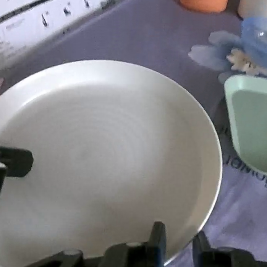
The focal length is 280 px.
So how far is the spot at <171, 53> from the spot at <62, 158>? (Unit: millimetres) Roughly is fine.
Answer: 231 millimetres
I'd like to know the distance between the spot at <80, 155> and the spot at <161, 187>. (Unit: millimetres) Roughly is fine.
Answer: 60 millimetres
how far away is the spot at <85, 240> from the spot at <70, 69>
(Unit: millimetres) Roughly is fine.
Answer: 128 millimetres
